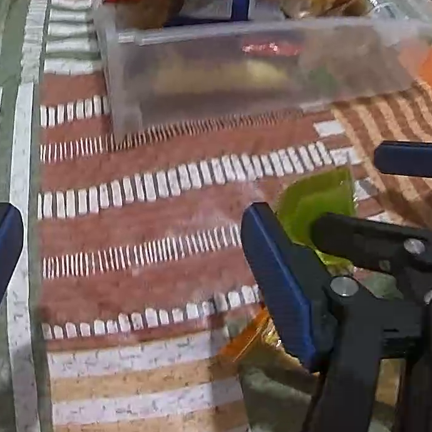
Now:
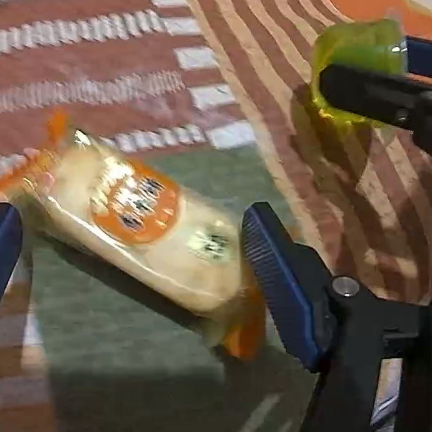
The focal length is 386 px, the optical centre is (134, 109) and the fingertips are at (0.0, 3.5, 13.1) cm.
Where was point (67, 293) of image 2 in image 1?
[277, 406]
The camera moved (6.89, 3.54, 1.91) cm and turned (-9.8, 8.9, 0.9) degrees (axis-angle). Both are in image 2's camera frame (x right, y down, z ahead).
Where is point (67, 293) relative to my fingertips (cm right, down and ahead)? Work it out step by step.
Same point in image 1: (277, 406)
Lens distortion: too large to triangulate
Depth by eye ≈ 13.3 cm
Right of the camera ≈ -2.6 cm
Down from the camera ≈ 7.0 cm
Offset = (right, down, depth) - fingertips = (-2.6, 7.0, 13.3) - (0.0, 3.5, 13.1) = (-2.6, 3.5, 0.2) cm
Between the fingers? no
